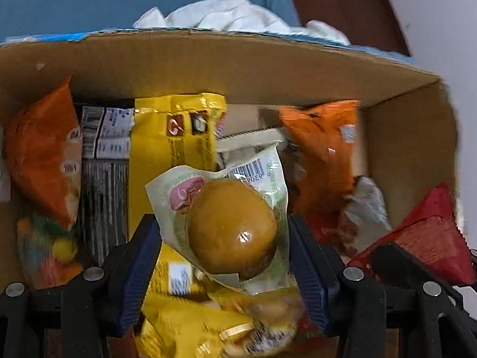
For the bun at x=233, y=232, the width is 3.8 centimeters.
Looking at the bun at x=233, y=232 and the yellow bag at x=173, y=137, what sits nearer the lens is the bun.
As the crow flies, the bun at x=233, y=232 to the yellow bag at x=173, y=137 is 10.3 centimeters.
